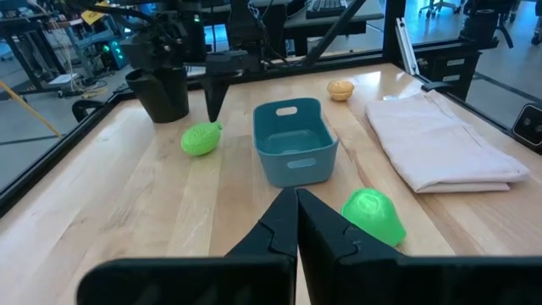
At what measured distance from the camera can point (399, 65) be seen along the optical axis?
2.301 feet

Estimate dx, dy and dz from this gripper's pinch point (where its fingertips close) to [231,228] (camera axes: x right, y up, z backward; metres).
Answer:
(-0.057, -0.064, -0.201)

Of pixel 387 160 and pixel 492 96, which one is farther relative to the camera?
pixel 492 96

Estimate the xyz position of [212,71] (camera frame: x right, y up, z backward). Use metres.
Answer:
(-0.073, 0.101, -0.329)

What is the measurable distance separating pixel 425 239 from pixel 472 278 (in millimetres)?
268

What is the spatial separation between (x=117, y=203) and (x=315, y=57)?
1.886 feet

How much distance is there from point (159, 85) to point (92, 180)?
208 millimetres

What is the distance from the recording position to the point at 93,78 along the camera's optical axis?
382.7 cm

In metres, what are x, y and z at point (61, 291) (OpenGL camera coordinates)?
(-0.210, -0.134, -0.269)

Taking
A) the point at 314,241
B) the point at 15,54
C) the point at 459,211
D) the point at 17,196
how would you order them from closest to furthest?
the point at 314,241 → the point at 459,211 → the point at 17,196 → the point at 15,54

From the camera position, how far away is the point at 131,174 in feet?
1.410

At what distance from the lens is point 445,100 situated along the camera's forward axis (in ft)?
1.656

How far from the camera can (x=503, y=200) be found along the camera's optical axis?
29.4 cm

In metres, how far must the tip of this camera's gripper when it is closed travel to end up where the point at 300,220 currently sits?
0.024

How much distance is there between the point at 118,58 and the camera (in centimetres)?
446.8

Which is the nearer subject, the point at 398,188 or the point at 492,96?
the point at 398,188

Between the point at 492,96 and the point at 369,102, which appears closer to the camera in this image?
the point at 369,102

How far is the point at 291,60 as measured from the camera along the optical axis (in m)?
0.809

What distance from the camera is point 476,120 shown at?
0.433 meters

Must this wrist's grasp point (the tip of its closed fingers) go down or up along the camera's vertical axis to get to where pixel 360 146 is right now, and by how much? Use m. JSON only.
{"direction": "up", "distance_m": 0.033}

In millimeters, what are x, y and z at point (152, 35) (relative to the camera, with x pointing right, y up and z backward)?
(-142, 141, -320)

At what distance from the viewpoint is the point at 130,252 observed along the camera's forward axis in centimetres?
29.9

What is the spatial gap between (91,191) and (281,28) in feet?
2.983

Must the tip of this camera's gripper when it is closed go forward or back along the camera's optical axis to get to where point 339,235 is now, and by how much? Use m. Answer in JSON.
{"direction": "back", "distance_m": 0.042}

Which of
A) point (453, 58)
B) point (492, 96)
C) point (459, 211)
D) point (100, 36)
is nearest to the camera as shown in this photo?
point (459, 211)

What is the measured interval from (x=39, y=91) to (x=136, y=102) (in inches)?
158.40

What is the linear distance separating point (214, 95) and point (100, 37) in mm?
4857
